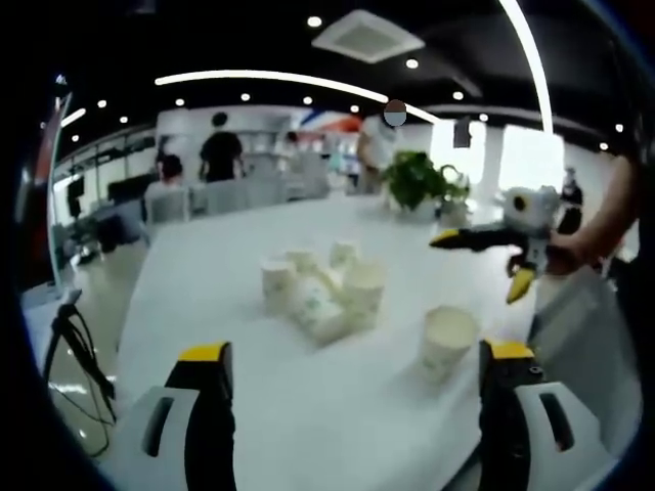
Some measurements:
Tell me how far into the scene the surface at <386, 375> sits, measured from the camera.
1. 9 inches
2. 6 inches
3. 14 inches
1
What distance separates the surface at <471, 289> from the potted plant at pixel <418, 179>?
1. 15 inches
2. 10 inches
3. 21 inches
3
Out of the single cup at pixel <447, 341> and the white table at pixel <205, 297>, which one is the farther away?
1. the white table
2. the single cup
1
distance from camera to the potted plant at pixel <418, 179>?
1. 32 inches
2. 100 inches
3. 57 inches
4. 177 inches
1
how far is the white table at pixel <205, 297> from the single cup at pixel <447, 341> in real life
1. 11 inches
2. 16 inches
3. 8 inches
2
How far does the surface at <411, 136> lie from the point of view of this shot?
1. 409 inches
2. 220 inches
2
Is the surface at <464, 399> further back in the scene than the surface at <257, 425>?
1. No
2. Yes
2
